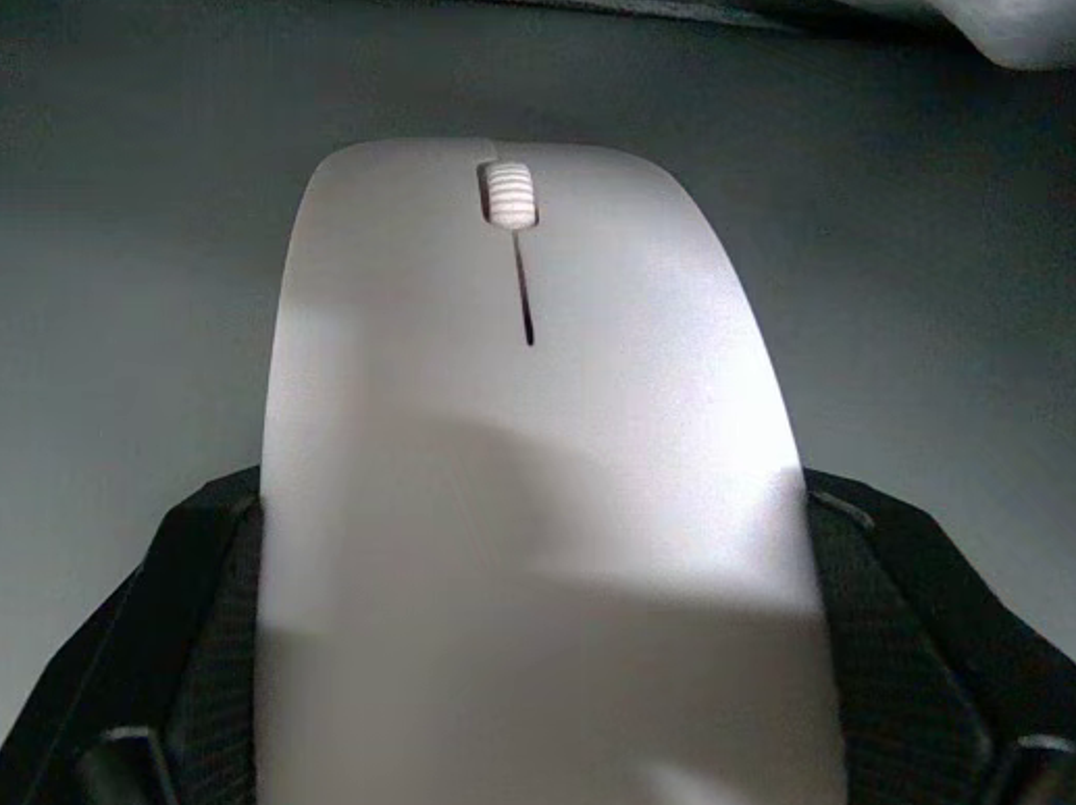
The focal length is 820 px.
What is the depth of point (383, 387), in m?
0.088
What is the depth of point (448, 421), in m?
0.087
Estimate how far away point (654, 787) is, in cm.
7.3
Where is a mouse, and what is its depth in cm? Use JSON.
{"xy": [542, 683], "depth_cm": 7.5}
